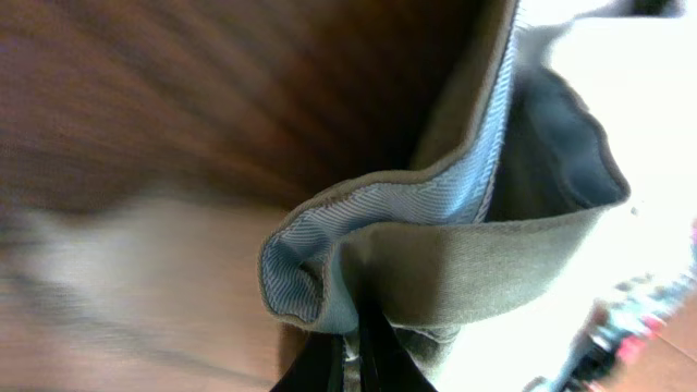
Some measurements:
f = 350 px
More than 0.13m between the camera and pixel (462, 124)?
No.
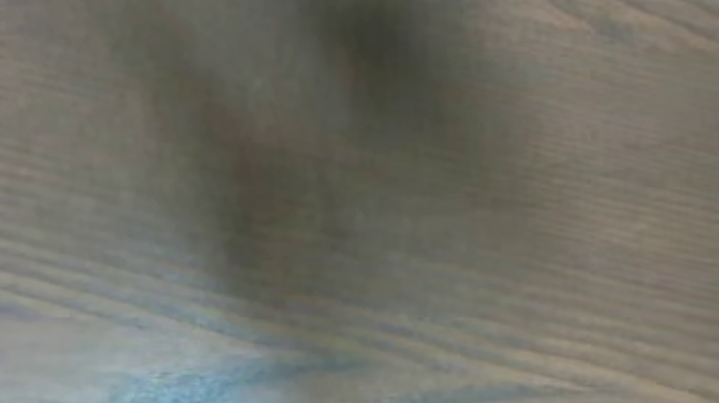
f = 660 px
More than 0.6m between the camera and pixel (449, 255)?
No.
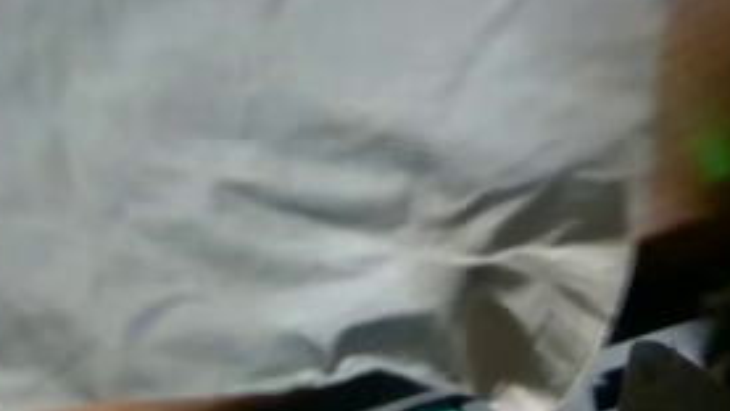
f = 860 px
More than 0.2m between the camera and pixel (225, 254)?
Yes.
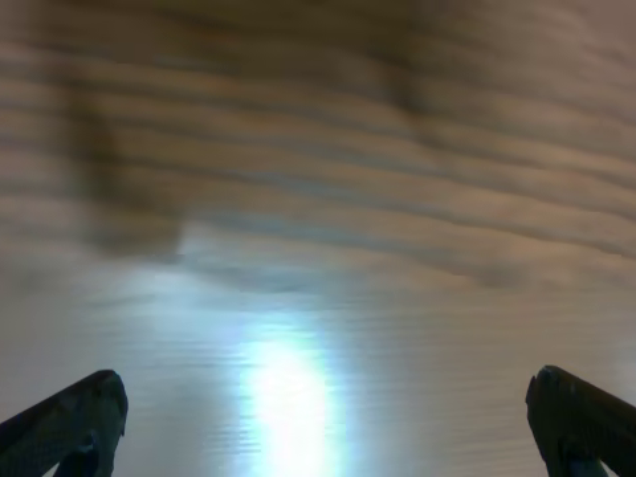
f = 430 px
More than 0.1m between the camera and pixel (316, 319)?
Yes.
